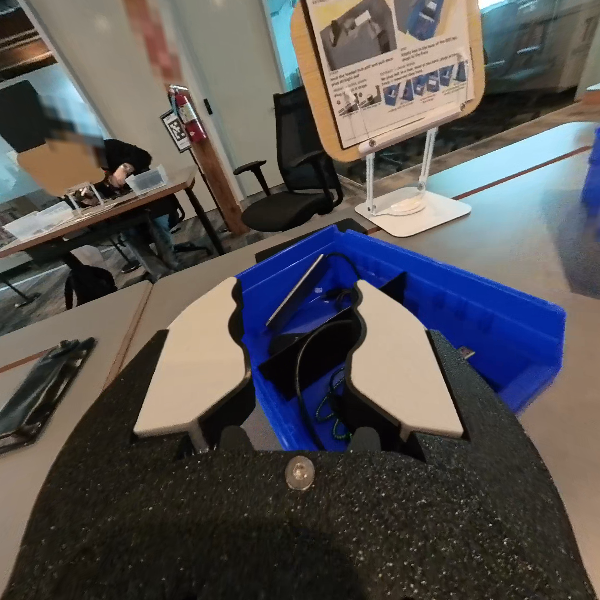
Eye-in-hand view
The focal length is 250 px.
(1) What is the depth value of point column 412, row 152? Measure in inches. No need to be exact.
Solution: 121 inches.
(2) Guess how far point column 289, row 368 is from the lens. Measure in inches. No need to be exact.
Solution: 11 inches.
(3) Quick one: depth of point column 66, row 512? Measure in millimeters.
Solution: 46 millimeters.
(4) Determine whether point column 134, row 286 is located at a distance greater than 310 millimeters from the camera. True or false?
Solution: True.
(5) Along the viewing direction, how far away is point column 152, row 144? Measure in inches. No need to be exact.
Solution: 123 inches.
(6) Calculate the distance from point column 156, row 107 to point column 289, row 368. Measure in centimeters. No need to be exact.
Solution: 389 centimeters.
